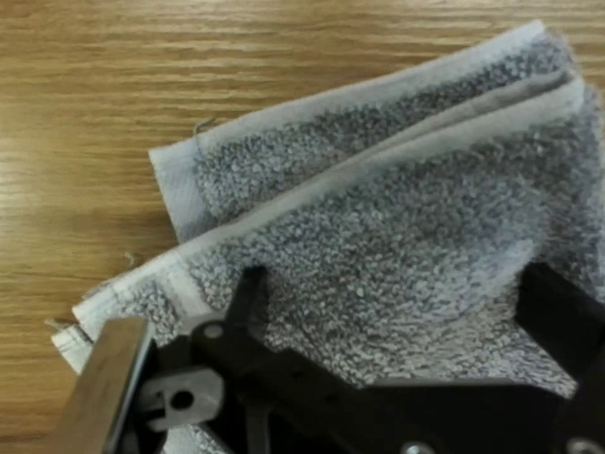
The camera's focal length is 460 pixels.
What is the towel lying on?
The towel is lying on a wood-grain surface.
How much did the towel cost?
I can't tell its price from the photo.
Compute the norm of the vector from the point at x=246, y=256 to the folded grey cloth towel @ x=377, y=239.
4.3 centimetres
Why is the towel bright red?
It isn't red; it's grey.
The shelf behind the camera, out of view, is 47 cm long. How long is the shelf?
47 cm
